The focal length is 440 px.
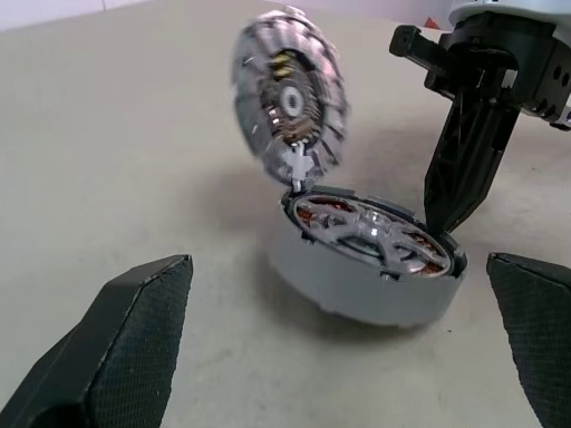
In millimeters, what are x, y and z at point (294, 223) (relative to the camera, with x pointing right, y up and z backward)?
(4, -4, -185)

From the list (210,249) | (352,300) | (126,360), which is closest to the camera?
(126,360)

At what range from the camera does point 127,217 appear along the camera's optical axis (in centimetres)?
25.3

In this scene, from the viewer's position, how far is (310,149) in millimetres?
217

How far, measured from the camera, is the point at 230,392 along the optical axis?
0.544ft

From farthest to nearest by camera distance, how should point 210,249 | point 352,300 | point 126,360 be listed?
1. point 210,249
2. point 352,300
3. point 126,360

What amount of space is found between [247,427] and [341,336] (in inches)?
2.22

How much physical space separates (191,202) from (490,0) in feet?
0.602

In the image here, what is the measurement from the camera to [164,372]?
84 millimetres

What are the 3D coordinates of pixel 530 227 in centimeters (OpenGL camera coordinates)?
(14.6, -0.8, -25.8)

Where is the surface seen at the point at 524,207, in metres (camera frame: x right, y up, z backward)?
(0.151, 0.004, -0.273)

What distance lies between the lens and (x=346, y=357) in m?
0.179

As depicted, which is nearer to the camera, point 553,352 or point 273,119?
point 553,352

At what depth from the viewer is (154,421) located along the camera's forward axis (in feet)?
0.252

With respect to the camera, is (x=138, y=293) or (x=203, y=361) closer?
(x=138, y=293)

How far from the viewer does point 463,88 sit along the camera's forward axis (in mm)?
209

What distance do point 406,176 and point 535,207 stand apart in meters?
0.083

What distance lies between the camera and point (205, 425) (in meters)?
0.155

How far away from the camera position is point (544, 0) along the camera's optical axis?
0.173m

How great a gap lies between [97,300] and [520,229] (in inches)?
9.87

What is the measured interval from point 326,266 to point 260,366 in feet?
0.159

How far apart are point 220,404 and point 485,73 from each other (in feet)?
0.599
